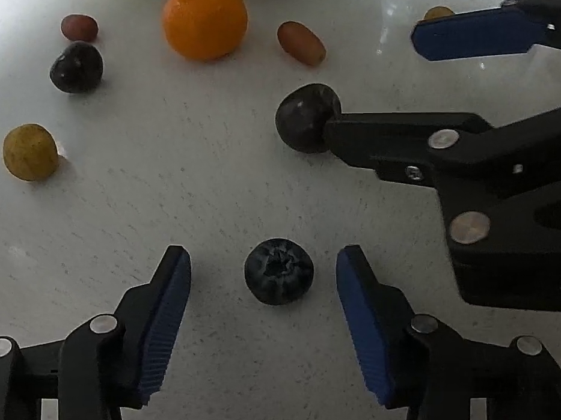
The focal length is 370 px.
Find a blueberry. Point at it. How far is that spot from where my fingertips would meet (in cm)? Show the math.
Where the fingertips would meet: at (262, 255), depth ~ 13.1 cm
Blueberry: at (279, 270), depth ~ 11.3 cm
Ahead = object depth - fingertip depth = 11.3 - 13.1 = -1.8 cm
Right of the fingertips ~ 0.5 cm
Down from the fingertips ~ 0.0 cm
Distance = sqrt(ahead**2 + right**2 + down**2) = sqrt((-1.8)**2 + 0.5**2 + 0.0**2) = 1.9 cm
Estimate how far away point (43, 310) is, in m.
0.114
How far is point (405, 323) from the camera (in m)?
0.074
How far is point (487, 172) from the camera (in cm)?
6.5
